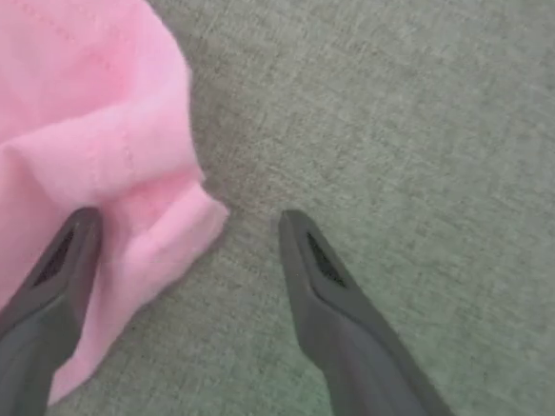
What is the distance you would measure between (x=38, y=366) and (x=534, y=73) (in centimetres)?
13.0

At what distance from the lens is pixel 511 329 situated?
0.390 feet

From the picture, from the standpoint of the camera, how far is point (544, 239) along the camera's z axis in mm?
123

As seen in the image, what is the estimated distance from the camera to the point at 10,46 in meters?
0.090

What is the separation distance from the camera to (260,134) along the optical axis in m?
0.106

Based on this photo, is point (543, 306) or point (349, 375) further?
point (543, 306)

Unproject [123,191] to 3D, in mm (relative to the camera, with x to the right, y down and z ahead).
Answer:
(-31, -3, 91)

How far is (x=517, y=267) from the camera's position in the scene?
120 millimetres

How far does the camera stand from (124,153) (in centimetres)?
8.5

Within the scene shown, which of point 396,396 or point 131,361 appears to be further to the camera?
point 131,361

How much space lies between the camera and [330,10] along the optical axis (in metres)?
0.114

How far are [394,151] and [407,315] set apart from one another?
0.120 ft

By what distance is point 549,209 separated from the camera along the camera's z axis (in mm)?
124

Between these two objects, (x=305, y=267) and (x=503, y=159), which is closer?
(x=305, y=267)

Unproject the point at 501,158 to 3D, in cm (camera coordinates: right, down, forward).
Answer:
(5.2, -1.2, 12.2)

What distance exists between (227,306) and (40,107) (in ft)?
0.191

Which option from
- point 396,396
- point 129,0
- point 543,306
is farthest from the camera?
point 543,306

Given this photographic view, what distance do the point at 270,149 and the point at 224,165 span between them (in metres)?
0.011

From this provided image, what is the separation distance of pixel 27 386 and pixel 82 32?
0.069 metres

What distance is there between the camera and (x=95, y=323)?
0.094m

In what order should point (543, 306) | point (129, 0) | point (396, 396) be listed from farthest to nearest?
1. point (543, 306)
2. point (129, 0)
3. point (396, 396)

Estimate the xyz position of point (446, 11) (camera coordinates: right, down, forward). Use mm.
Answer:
(42, -49, 123)
